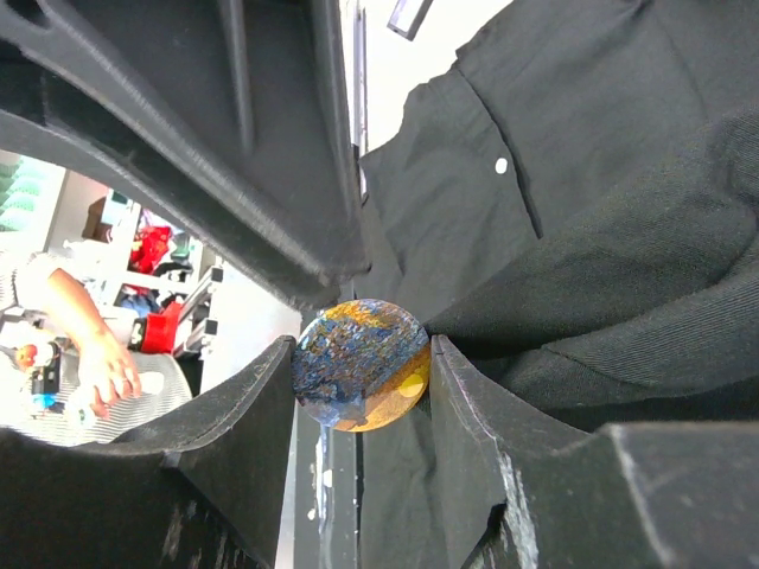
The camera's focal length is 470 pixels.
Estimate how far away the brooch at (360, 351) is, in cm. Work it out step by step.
True span ≈ 4.1 cm
Edge pixels: (358, 300), (365, 431)
Apparent span = √((365 − 358)² + (431 − 300)²) = 131 px
Depth = focal length × true span ÷ apparent span = 470 × 4.1 ÷ 131 = 14.7 cm
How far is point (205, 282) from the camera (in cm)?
101.8
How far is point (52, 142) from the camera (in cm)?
12.5
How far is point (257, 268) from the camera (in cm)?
12.2
